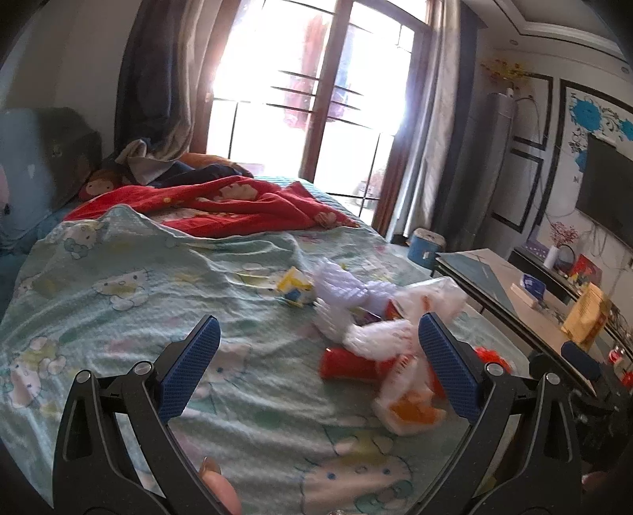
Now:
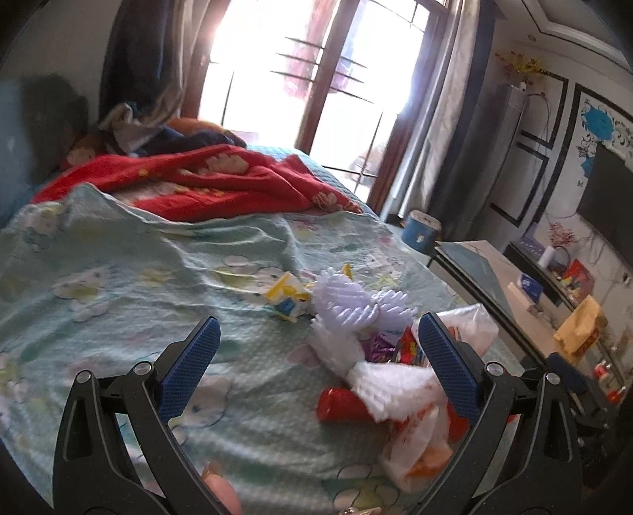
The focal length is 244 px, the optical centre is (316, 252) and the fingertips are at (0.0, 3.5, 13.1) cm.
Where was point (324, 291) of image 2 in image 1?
[321, 276]
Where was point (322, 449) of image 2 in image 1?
[323, 401]
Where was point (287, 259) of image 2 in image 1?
[293, 263]
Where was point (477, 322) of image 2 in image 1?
[445, 289]
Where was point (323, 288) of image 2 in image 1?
[319, 274]
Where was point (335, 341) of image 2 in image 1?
[332, 315]
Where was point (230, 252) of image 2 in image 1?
[246, 260]
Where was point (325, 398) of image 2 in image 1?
[324, 357]
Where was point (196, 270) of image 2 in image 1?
[220, 272]
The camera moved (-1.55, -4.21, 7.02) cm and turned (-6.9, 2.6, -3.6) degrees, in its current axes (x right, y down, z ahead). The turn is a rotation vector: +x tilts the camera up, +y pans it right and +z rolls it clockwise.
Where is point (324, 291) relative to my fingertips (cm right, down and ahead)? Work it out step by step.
Match in image 1: (321, 276)
Lens distortion: small
Corrected for the turn = (321, 276) rotated by (6.9, -2.6, 3.6) degrees = (309, 246)
Disparity in y = 246 - 291 = -45 px
Pixels from centre = 246 - 252 = -6 px
Depth = (focal length * move down - pixels from centre * move ahead) / disparity = (244 * (-4.21) - (-6) * 7.02) / (-45) = (-1027.24 - (-42.12)) / (-45) = -985.12 / (-45) = 21.9 cm
Right of the camera = (x - centre x) * depth / focal length = (324 - 316) * 21.9 / 244 = 0.7 cm
Down from the camera = (y - centre y) * depth / focal length = (291 - 252) * 21.9 / 244 = 3.5 cm
From the fingertips = (right, down, depth) - fingertips = (0.7, 3.5, 21.9) - (0.0, 3.5, 13.1) = (0.7, 0.0, 8.8) cm
Between the fingers? no
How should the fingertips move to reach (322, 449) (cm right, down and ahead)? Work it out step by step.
Match in image 1: (323, 401)
Lens distortion: too large to triangulate
Depth by eye ~ 15.0 cm
Right of the camera ~ 0.5 cm
Down from the camera ~ 16.0 cm
From the fingertips = (right, down, depth) - fingertips = (0.5, 16.0, 15.0) - (0.0, 3.5, 13.1) = (0.5, 12.5, 1.9) cm
Between the fingers? no
